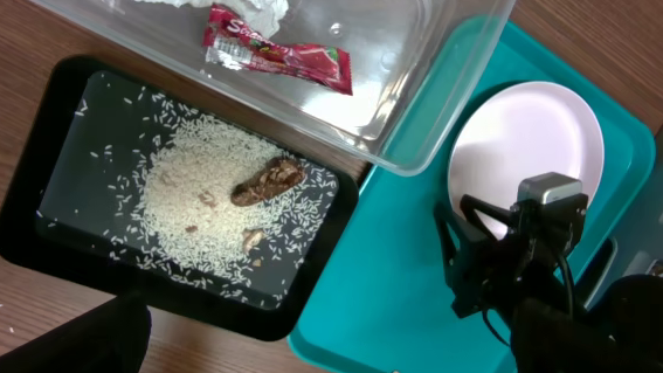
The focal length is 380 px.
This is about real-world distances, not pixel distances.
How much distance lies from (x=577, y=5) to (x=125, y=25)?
0.444 m

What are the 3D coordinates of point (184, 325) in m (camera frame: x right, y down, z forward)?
(-0.152, 0.143, 0.392)

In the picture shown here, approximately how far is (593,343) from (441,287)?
39.0 cm

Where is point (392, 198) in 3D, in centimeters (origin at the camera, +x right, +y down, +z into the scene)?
(6.4, 1.2, 40.3)

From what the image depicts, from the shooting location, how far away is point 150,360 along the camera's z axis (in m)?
0.397

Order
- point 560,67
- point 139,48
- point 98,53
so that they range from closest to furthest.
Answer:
point 139,48 < point 98,53 < point 560,67

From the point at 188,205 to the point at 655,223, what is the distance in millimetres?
497

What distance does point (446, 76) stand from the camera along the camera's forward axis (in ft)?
1.136

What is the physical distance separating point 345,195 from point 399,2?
193mm

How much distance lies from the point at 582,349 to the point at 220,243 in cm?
34.9

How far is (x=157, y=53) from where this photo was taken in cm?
32.3

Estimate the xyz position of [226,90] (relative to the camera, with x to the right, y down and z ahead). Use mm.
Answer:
(-94, -86, 339)

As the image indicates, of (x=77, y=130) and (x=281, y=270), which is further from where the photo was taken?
(x=281, y=270)

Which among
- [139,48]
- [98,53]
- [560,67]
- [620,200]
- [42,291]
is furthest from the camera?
[620,200]

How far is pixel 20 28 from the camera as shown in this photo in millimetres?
307

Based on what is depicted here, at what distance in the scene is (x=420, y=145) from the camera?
30.7cm

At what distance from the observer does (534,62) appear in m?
0.395

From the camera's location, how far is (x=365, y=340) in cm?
44.0

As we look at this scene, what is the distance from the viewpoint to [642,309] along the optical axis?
0.710 ft

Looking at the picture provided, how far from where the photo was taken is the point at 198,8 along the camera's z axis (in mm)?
323

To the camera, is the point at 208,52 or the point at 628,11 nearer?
the point at 208,52

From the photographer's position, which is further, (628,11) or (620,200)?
(620,200)

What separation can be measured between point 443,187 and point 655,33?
0.979 feet
